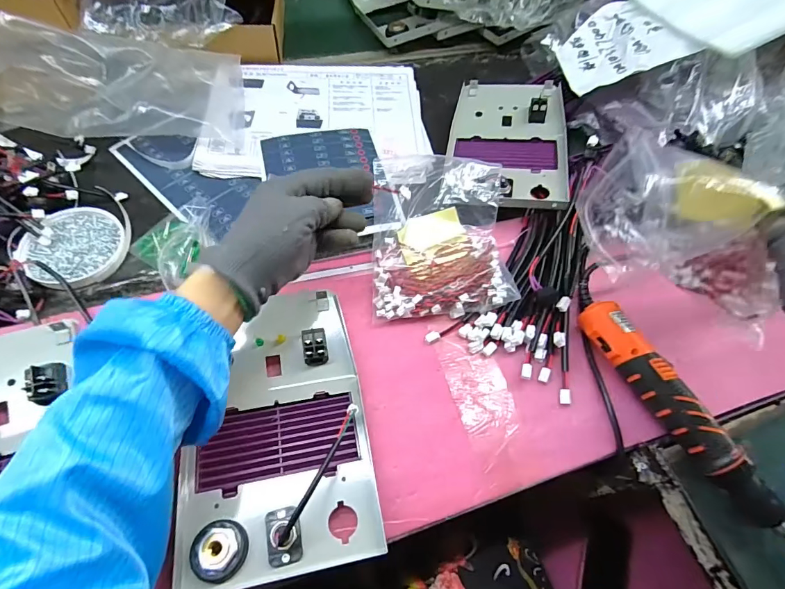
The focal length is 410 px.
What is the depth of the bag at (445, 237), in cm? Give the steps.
Opposite edges: (451, 157), (452, 318)
True span ~ 18.5 cm
Span in pixels = sqrt((452 - 451)**2 + (318 - 157)**2) = 161 px
Distance from the camera = focal length * true span / span in pixels = 410 * 18.5 / 161 = 47.1 cm
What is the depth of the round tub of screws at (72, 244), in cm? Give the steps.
Opposite edges: (15, 250), (129, 249)
True span ~ 12.0 cm
Span in pixels = sqrt((129 - 15)**2 + (250 - 249)**2) = 114 px
Distance from the camera = focal length * true span / span in pixels = 410 * 12.0 / 114 = 43.2 cm
